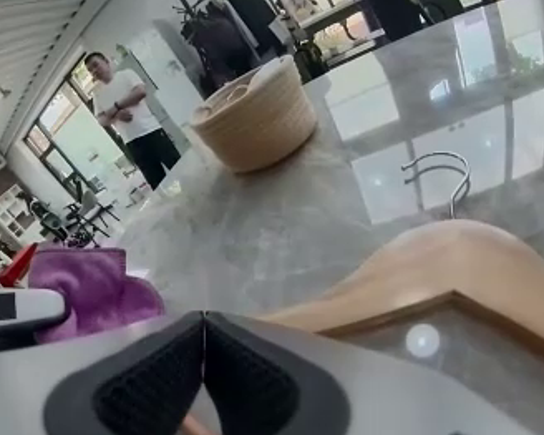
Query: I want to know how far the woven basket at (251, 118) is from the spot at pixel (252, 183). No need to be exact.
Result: 3 inches
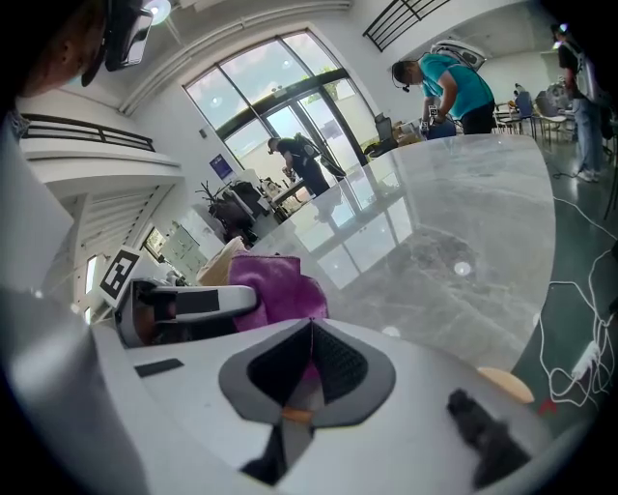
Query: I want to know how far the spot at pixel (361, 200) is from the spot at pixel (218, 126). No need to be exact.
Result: 151 inches
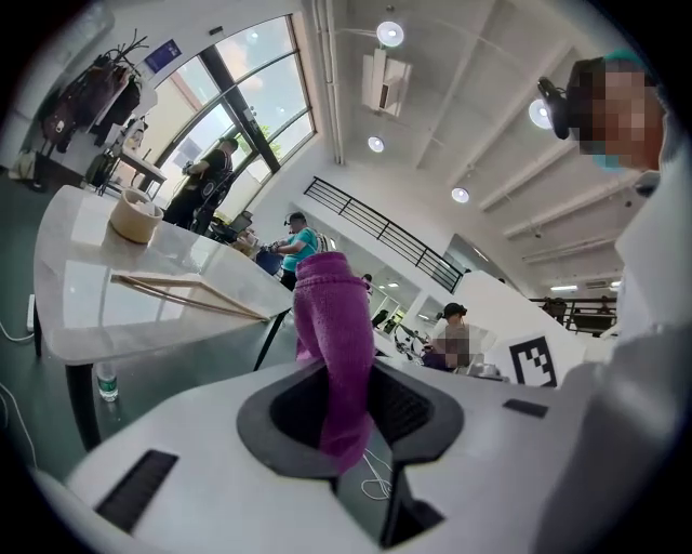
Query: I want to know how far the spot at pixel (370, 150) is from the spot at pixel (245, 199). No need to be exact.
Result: 195 inches
